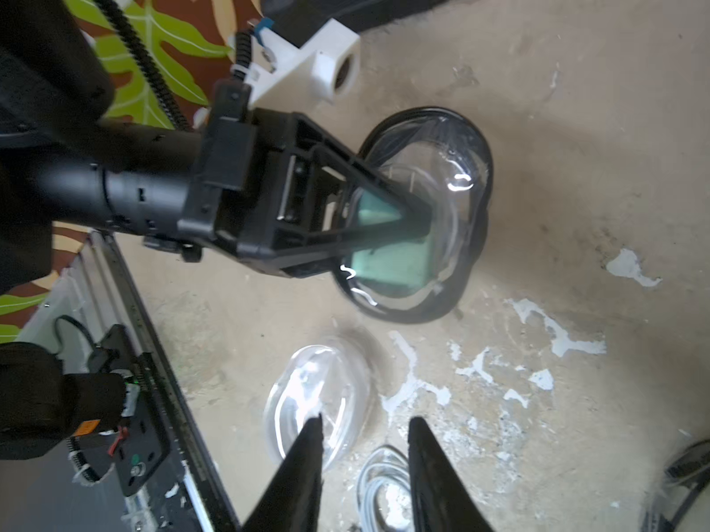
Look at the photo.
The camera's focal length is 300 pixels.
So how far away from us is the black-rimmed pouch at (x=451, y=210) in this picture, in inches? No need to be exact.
Its depth is about 6 inches.

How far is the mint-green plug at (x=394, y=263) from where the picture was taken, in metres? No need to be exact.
Roughly 0.16 metres.

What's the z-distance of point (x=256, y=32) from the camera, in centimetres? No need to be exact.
Point (x=256, y=32) sits about 18 centimetres away.

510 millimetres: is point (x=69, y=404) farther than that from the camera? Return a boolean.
False

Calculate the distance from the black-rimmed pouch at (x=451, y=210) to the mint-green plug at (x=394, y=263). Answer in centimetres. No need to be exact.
Around 4 centimetres.

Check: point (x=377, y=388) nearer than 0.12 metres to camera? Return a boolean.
False

